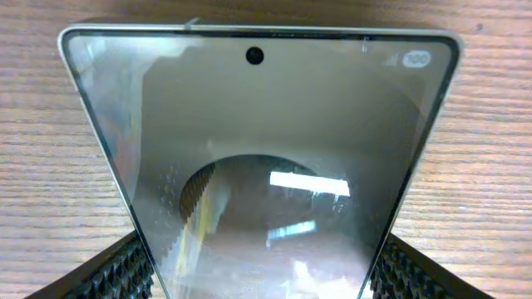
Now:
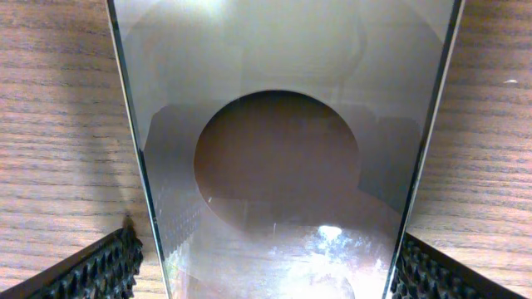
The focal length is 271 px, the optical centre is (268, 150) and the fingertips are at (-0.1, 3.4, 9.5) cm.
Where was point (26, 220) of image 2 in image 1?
[38, 244]
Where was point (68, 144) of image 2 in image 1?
[76, 186]
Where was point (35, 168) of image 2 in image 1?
[49, 204]
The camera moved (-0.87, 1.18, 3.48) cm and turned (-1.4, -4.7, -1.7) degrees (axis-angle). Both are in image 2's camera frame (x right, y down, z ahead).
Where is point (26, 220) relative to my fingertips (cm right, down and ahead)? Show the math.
Match in image 1: (38, 244)
Lens distortion: small
With the camera's turn undone = (38, 244) rotated by (1.4, 4.7, 1.7) degrees = (73, 225)
Parallax in x = 73 - 26 = 47 px
Pixels from centre = 73 - 268 = -195 px
Depth = (focal length * move right - pixels from centre * move ahead) / parallax = (271 * (-0.87) - (-195) * 3.48) / 47 = (-235.77 - (-678.6)) / 47 = 442.83 / 47 = 9.4 cm
Right of the camera = (x - centre x) * depth / focal length = (26 - 268) * 9.4 / 271 = -8.4 cm
Down from the camera = (y - centre y) * depth / focal length = (220 - 150) * 9.4 / 271 = 2.4 cm
Offset = (right, down, depth) - fingertips = (-8.4, 2.4, 9.4) - (-0.1, 3.4, 9.5) = (-8.3, -1.0, -0.1) cm
Would the fingertips close on that exact spot? no
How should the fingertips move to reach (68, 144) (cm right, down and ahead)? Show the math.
Match in image 1: (76, 186)
Lens distortion: small
With the camera's turn undone = (76, 186) rotated by (1.4, 4.7, 1.7) degrees = (107, 173)
Parallax in x = 107 - 68 = 39 px
Pixels from centre = 107 - 268 = -161 px
Depth = (focal length * move right - pixels from centre * move ahead) / parallax = (271 * (-0.87) - (-161) * 3.48) / 39 = (-235.77 - (-560.28)) / 39 = 324.51 / 39 = 8.3 cm
Right of the camera = (x - centre x) * depth / focal length = (68 - 268) * 8.3 / 271 = -6.1 cm
Down from the camera = (y - centre y) * depth / focal length = (144 - 150) * 8.3 / 271 = -0.2 cm
Offset = (right, down, depth) - fingertips = (-6.1, -0.2, 8.3) - (-0.1, 3.4, 9.5) = (-6.0, -3.6, -1.2) cm
Would the fingertips close on that exact spot? no
